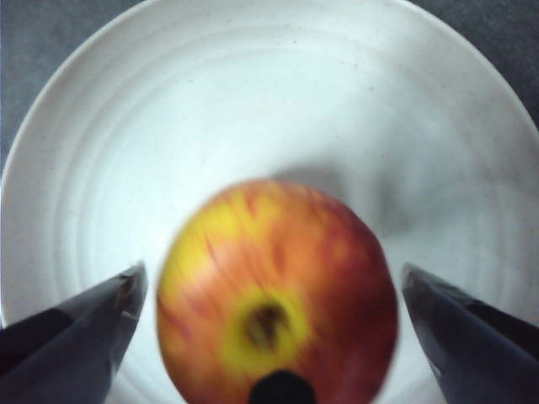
In the plane perpendicular to the gripper's axis, the tool must move to align with the pale plate at <360, 100> by 3.2 centimetres to the right and 5.6 centimetres up.
Distance from the fingertips to the apple at <275, 284>: 4.7 centimetres.
The pale plate at <360, 100> lies ahead of the gripper tips, along the gripper axis, by 3.2 centimetres.
